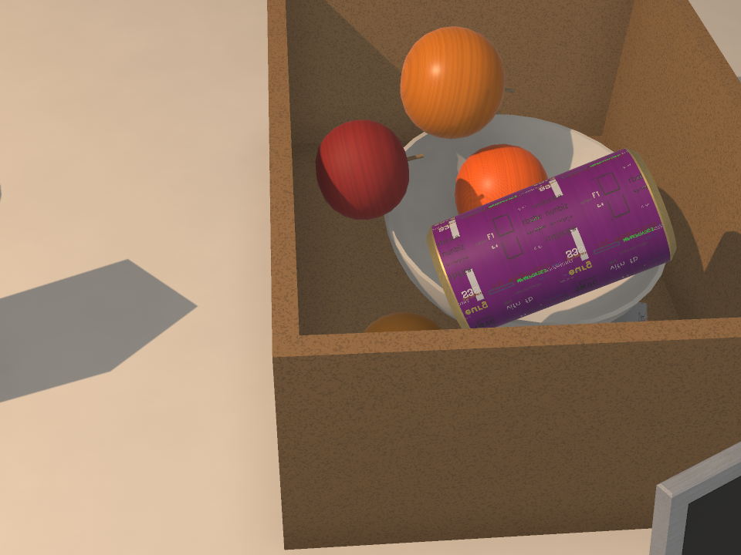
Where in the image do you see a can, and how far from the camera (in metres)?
(552, 241), 0.505 metres

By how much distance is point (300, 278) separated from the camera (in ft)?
2.360

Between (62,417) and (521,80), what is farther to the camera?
(521,80)

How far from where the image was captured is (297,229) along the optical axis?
75.9cm

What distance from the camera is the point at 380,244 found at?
74.9 cm

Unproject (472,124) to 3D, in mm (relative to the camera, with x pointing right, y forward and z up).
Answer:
(66, 631, 99)

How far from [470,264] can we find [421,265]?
147 mm

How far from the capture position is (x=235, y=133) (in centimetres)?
85.0

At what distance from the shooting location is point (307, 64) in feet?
2.572

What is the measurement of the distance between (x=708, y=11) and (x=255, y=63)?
0.485 m

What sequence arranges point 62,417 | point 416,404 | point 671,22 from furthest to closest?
1. point 671,22
2. point 62,417
3. point 416,404

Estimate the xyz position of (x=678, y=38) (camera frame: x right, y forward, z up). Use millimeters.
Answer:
(217, 684, 168)

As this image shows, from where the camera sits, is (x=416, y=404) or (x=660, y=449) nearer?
(x=416, y=404)

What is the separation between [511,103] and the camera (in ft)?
2.714

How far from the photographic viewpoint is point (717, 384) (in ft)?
1.596

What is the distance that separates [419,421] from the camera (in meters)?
0.488

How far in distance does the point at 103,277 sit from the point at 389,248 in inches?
8.44

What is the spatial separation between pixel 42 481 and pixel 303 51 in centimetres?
38.4
